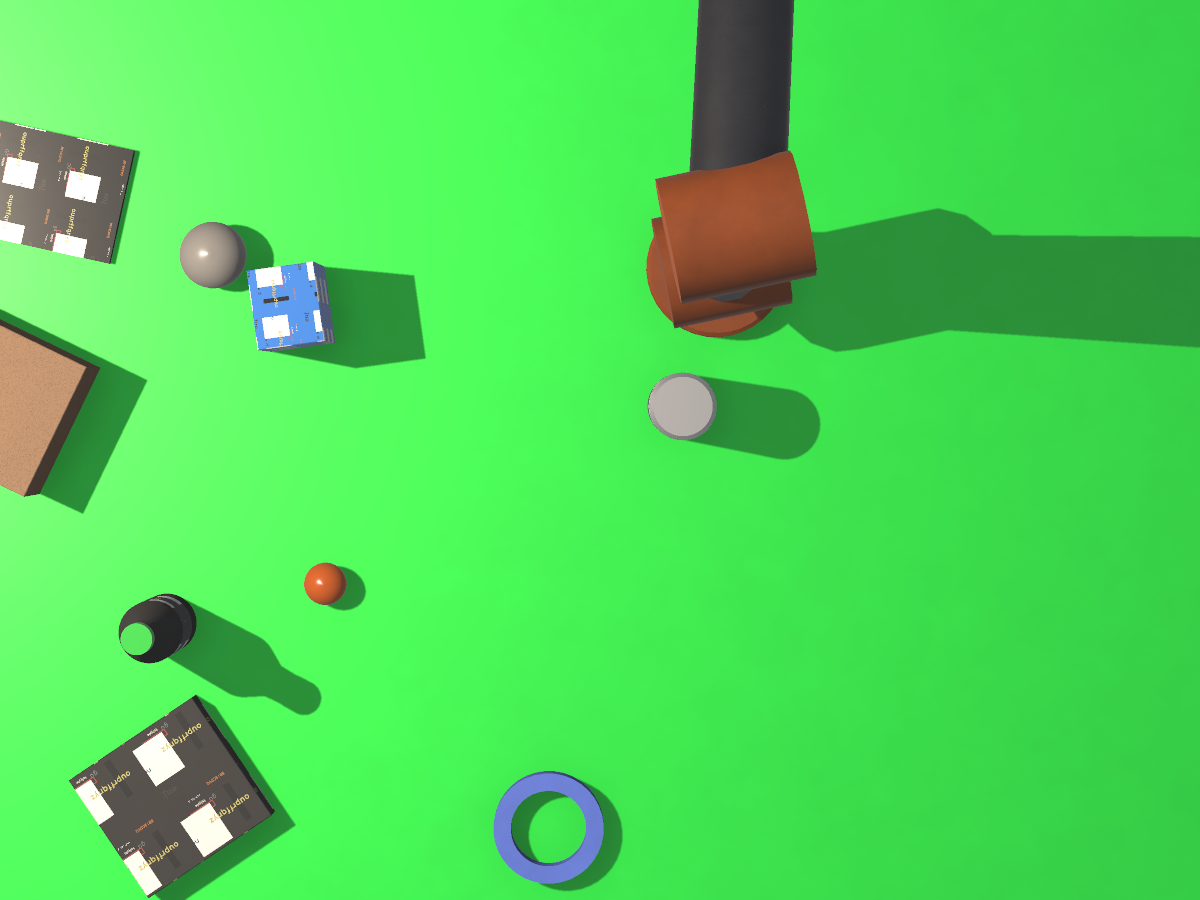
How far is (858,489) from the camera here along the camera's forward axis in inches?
137.37

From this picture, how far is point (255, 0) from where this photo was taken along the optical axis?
348.1 cm

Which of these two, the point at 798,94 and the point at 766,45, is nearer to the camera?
the point at 766,45

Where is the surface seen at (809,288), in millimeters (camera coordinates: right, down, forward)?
(212, -163, 3486)

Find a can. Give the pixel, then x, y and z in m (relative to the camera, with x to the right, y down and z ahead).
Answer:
(682, 406), at (0.080, -0.042, 3.366)

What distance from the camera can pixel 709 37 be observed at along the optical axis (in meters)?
2.941

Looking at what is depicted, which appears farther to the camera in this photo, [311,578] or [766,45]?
[311,578]

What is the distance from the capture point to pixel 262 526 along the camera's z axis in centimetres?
349.0

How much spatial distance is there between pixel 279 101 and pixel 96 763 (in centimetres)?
69.1

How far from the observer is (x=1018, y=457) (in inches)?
137.35

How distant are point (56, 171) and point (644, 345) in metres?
0.618

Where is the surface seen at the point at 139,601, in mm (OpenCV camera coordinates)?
(-466, 153, 3491)

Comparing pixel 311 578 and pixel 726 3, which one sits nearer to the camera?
pixel 726 3

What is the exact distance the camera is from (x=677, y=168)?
3484mm

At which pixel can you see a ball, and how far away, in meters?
(325, 583), 3.448 meters

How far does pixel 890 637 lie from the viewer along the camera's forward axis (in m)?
3.492

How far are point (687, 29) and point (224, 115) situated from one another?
47.5 centimetres

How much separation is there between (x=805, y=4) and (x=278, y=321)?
2.056 ft

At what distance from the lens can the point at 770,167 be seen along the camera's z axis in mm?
2863
